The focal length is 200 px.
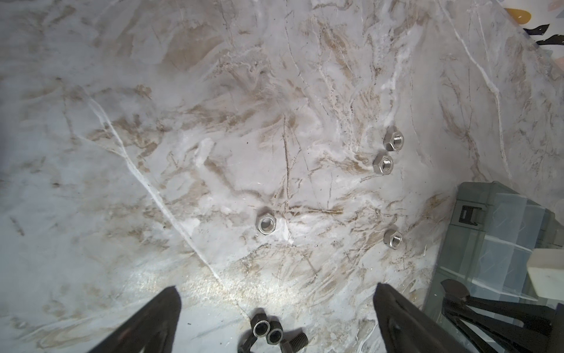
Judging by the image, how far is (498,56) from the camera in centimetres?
33.9

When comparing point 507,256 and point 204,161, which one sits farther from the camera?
point 507,256

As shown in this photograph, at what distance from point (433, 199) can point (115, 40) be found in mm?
445

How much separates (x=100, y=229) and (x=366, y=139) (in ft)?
1.02

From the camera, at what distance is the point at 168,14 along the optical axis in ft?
0.60

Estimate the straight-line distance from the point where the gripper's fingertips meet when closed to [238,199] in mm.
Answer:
140

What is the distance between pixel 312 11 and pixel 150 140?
8.69 inches

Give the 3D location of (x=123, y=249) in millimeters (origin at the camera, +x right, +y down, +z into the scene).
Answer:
(-149, 56, 191)

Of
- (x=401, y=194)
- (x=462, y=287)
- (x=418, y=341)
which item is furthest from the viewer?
(x=401, y=194)

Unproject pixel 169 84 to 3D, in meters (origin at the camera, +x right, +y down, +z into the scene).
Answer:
(-0.104, -0.091, 0.190)

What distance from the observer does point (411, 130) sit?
29.3cm

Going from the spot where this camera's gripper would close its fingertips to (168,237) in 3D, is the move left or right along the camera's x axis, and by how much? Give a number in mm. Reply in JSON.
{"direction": "left", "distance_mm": 111}

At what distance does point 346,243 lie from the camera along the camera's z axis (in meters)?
0.27

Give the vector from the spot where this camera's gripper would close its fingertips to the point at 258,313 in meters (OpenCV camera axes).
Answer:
(-0.023, 0.094, 0.148)

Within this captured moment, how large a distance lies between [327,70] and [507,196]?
0.34m

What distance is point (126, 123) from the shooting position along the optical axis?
7.17 inches

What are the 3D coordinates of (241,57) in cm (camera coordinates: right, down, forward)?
(-3.8, -12.6, 20.8)

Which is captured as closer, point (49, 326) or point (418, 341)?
point (418, 341)

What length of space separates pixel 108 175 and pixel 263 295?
0.660ft

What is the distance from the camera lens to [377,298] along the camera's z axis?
0.09 m

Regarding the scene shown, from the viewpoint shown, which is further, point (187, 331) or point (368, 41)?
point (368, 41)

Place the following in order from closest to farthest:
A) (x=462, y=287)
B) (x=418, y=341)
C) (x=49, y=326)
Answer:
(x=418, y=341) → (x=49, y=326) → (x=462, y=287)

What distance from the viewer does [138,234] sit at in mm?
194

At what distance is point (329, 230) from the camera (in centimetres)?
26.4

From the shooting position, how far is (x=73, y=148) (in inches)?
6.76

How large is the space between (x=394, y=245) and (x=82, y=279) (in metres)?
0.37

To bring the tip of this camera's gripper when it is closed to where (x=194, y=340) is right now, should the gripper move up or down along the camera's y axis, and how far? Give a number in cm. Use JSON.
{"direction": "down", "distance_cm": 11.0}
